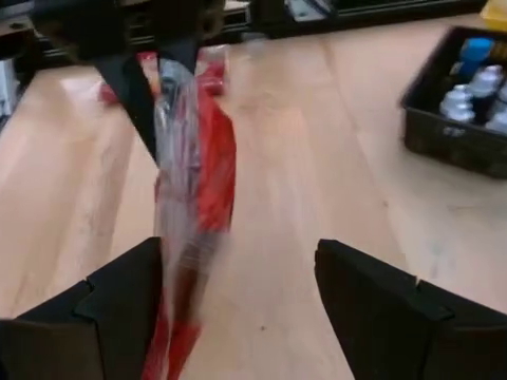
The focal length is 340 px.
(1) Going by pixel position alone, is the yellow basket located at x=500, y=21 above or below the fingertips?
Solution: The yellow basket located at x=500, y=21 appears above the fingertips in the picture.
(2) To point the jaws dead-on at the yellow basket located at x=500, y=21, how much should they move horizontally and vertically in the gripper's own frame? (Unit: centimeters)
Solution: Adjust 27.8 cm to the right and 9.6 cm up.
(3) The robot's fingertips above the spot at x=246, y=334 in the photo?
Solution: Yes.
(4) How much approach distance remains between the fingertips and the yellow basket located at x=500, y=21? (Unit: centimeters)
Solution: The yellow basket located at x=500, y=21 is 27.4 cm ahead.
